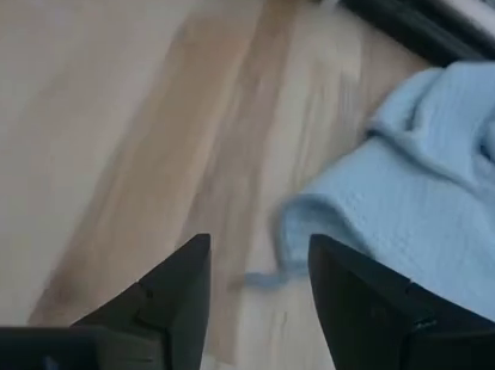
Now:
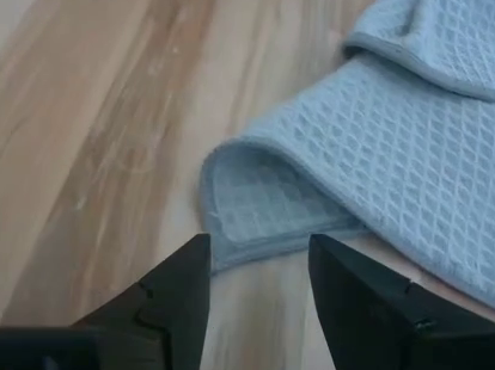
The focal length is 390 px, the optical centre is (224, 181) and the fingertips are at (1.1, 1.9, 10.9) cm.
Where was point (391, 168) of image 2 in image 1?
[393, 223]
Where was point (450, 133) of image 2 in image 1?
[429, 202]
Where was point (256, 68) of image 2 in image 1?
[309, 136]
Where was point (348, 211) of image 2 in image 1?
[365, 249]
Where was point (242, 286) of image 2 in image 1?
[299, 293]
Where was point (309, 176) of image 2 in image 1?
[346, 223]
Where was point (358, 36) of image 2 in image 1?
[379, 125]
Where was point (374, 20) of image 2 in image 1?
[389, 112]
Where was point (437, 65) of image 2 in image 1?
[426, 151]
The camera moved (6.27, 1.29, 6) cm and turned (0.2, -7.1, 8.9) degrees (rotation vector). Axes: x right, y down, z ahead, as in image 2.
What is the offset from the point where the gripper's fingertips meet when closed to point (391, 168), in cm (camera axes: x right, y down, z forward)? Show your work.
Match in image 1: (393, 223)
Lens distortion: small
Without the rotation = (393, 223) rotated by (-0.2, 7.1, -8.9) degrees = (459, 195)
Shift in x = 459 − 391 = 68 px
Pixels from centre = 459 − 224 = 235 px
Depth = (focal length × move right − pixels from centre × move ahead) ÷ shift = (390 × 6.27 − 235 × 6) ÷ 68 = (2445.3 − 1410) ÷ 68 = 1035.3 ÷ 68 = 15.2 cm
Right of the camera = (x − centre x) × depth ÷ focal length = (391 − 224) × 15.2 ÷ 390 = 6.5 cm
Down from the camera = (y − centre y) × depth ÷ focal length = (168 − 181) × 15.2 ÷ 390 = -0.5 cm
Offset = (right, down, depth) − fingertips = (6.5, -0.5, 15.2) − (1.1, 1.9, 10.9) = (5.4, -2.4, 4.3) cm
Between the fingers? no
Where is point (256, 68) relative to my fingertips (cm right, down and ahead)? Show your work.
Match in image 1: (309, 136)
Lens distortion: small
Without the rotation = (309, 136) rotated by (-0.2, 7.1, -8.9) degrees = (353, 119)
Shift in x = 353 − 256 = 97 px
Pixels from centre = 353 − 224 = 129 px
Depth = (focal length × move right − pixels from centre × move ahead) ÷ shift = (390 × 6.27 − 129 × 6) ÷ 97 = (2445.3 − 774) ÷ 97 = 1671.3 ÷ 97 = 17.2 cm
Right of the camera = (x − centre x) × depth ÷ focal length = (256 − 224) × 17.2 ÷ 390 = 1.4 cm
Down from the camera = (y − centre y) × depth ÷ focal length = (68 − 181) × 17.2 ÷ 390 = -5.0 cm
Offset = (right, down, depth) − fingertips = (1.4, -5.0, 17.2) − (1.1, 1.9, 10.9) = (0.3, -6.9, 6.3) cm
Between the fingers? no
